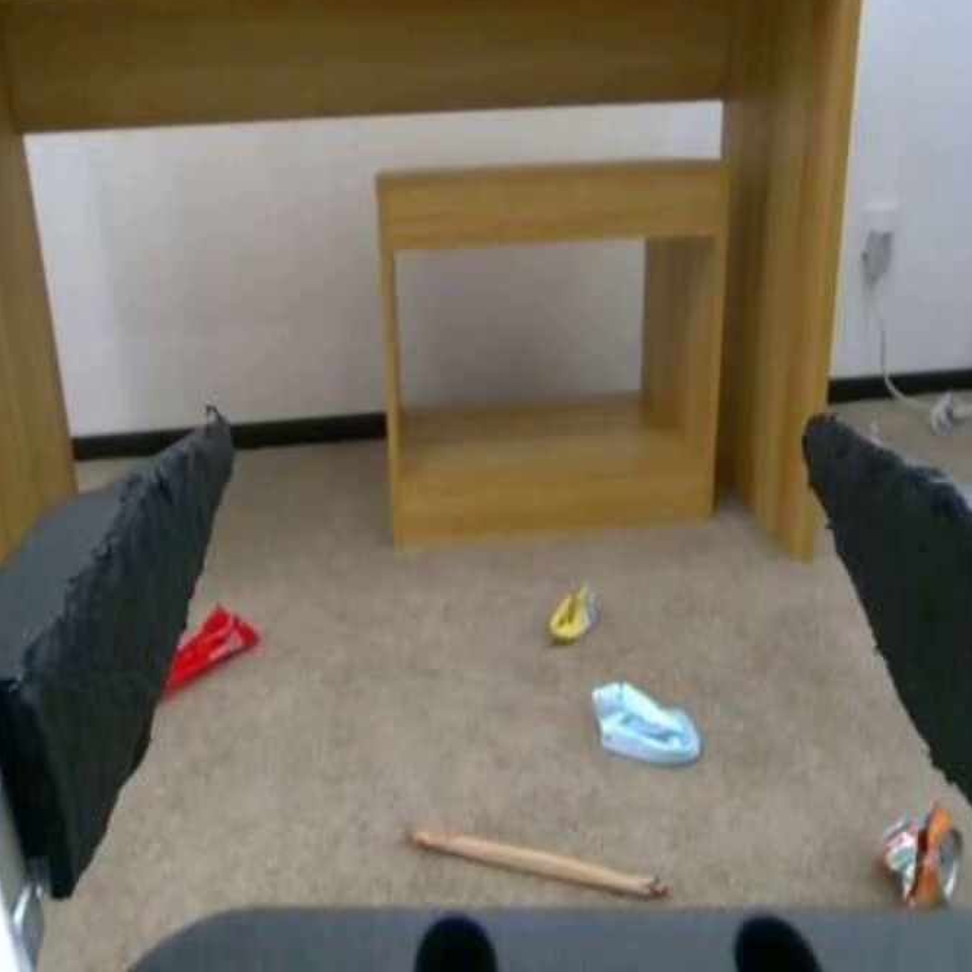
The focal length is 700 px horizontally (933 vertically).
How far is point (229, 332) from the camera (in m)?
1.62
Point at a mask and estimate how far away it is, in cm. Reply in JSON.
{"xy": [641, 724], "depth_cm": 79.7}
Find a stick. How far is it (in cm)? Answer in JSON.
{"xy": [537, 861], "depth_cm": 68.0}
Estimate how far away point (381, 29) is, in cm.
124.1
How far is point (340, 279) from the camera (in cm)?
162.3
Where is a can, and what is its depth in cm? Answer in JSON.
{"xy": [920, 856], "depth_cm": 62.3}
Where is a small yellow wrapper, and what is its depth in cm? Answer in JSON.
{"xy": [576, 614], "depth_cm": 100.2}
